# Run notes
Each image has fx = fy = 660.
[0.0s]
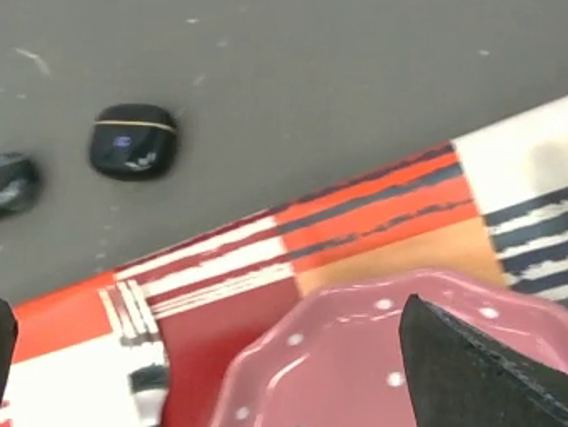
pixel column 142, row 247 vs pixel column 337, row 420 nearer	Pixel column 337, row 420
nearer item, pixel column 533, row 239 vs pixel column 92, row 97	Pixel column 533, row 239
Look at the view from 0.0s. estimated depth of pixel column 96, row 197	38.6 centimeters
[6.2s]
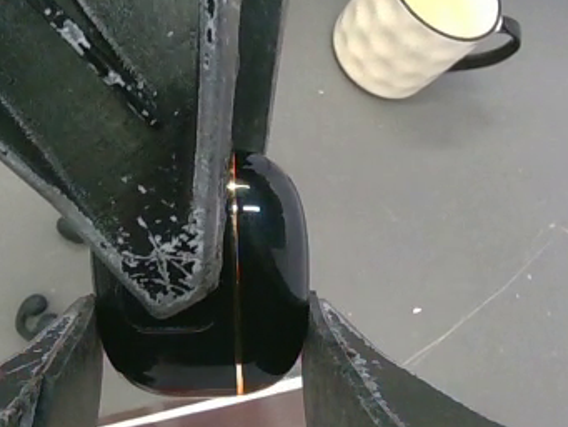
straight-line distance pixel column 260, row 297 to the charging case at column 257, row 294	0.1 centimeters
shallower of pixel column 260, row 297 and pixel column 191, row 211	Pixel column 191, row 211
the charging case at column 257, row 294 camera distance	12.8 centimeters
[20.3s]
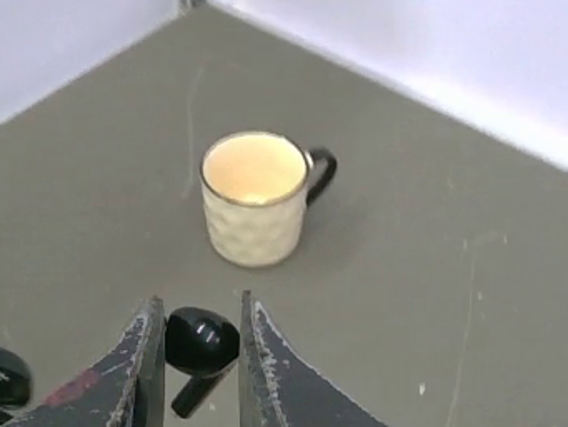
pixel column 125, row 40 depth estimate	85.5 centimeters
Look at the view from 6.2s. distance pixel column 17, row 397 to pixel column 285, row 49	42.4 centimeters
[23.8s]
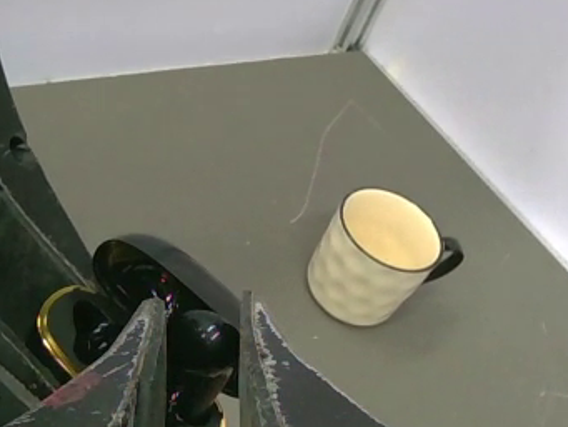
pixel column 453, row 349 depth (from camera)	58.5 centimeters
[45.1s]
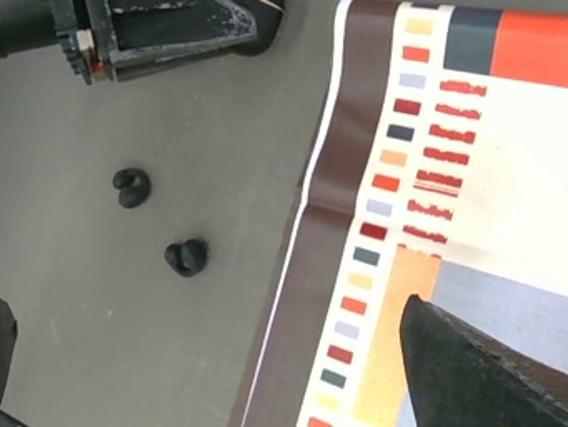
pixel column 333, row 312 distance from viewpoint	36.7 centimeters
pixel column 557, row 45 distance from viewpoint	31.9 centimeters
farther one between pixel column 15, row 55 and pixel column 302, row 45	Pixel column 15, row 55
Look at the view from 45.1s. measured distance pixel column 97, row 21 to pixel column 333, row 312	19.8 centimeters
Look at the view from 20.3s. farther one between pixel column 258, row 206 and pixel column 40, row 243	Pixel column 40, row 243
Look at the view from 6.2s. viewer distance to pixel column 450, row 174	50.5 centimeters
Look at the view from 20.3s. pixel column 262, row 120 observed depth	71.6 centimeters
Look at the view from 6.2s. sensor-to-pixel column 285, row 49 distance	48.2 centimeters
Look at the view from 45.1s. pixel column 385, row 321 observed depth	35.5 centimeters
